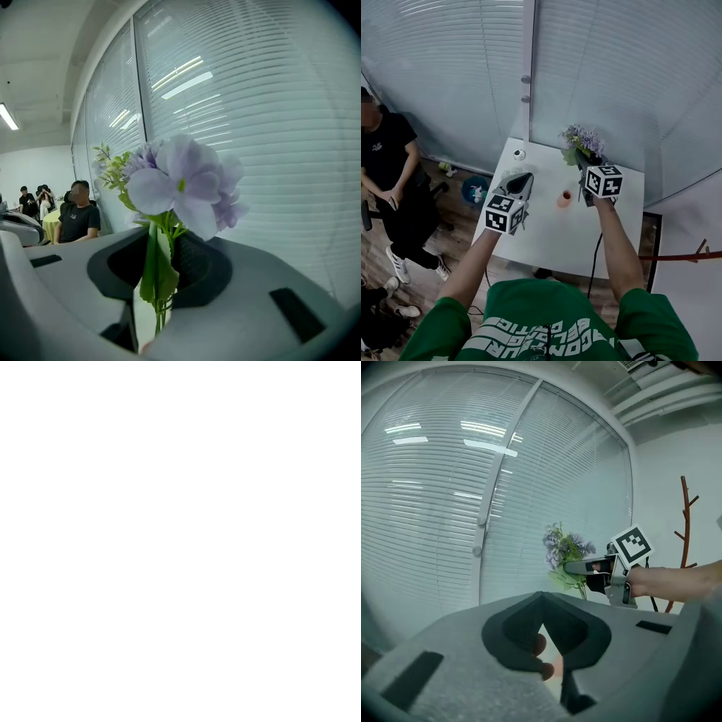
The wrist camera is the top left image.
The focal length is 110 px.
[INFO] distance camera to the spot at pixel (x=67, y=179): 238.4 cm
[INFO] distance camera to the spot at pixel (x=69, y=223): 64.2 cm
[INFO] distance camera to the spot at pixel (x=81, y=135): 106.0 cm
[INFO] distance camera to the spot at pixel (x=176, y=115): 29.0 cm
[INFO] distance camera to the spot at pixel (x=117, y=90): 41.4 cm
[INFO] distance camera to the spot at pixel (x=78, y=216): 70.3 cm
